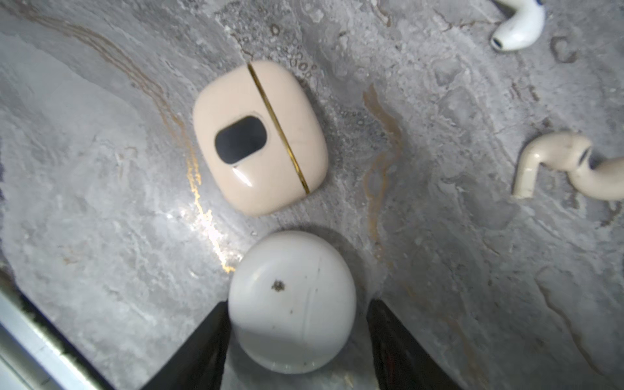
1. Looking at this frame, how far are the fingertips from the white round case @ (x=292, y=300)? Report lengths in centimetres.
2.2 cm
